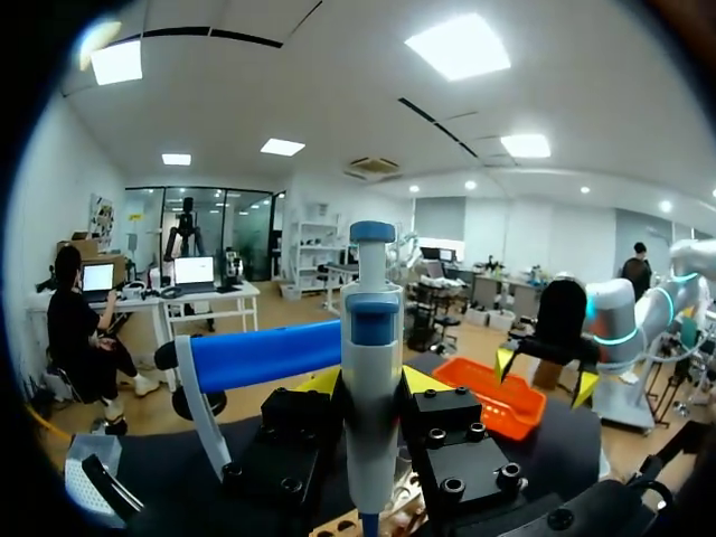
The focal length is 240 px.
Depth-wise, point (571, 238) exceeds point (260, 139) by 0.7 meters.
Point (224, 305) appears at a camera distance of 3.3 meters.
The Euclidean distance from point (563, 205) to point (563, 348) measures 5.2 meters.
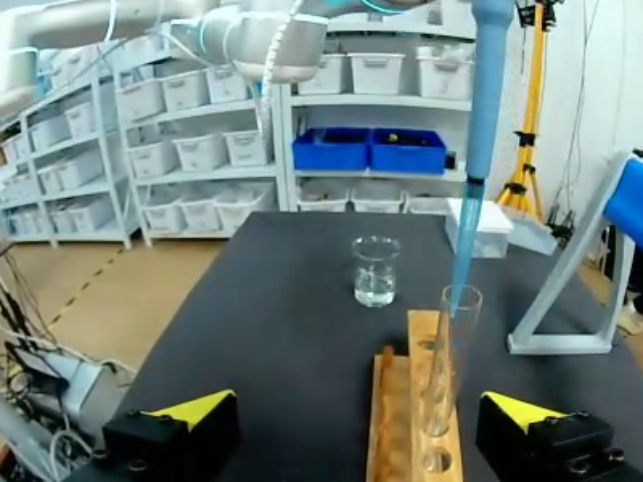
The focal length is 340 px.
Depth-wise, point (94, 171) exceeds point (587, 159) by 0.5 meters.
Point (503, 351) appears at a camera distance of 0.4 meters.
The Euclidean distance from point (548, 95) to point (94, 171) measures 3.7 meters.
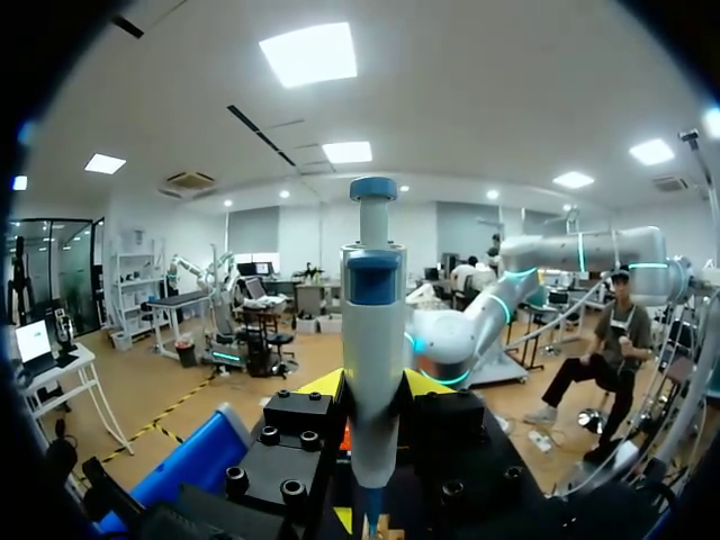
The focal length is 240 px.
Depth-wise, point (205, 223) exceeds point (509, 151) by 2.3 meters.
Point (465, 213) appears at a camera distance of 5.2 meters.
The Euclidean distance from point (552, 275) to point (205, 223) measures 8.4 meters.
